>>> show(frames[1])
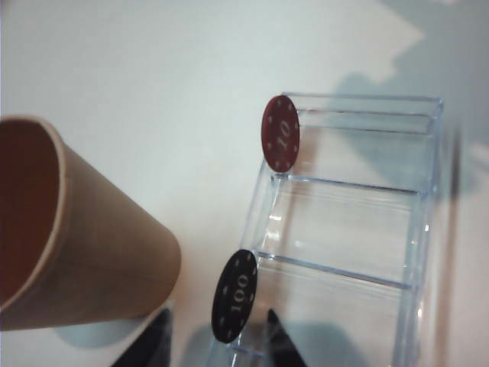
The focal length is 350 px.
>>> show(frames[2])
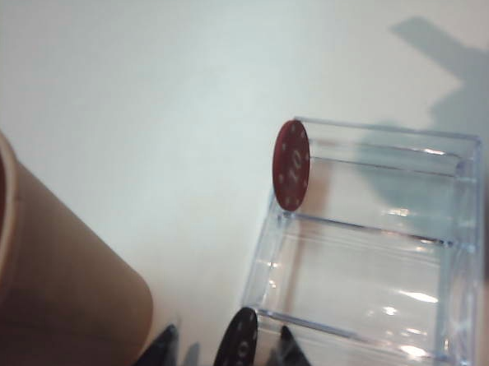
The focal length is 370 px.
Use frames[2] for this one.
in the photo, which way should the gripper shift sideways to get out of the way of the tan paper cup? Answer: Right
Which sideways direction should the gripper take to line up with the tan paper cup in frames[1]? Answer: Left
